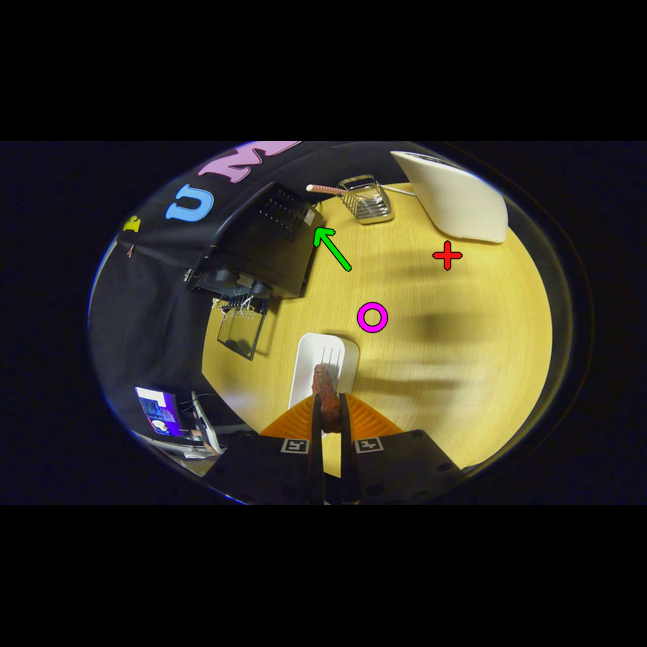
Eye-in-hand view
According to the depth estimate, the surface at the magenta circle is 9.2 inches from the camera.
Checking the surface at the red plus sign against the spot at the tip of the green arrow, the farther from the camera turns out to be the spot at the tip of the green arrow.
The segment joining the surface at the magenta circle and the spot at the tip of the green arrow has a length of 10.7 inches.
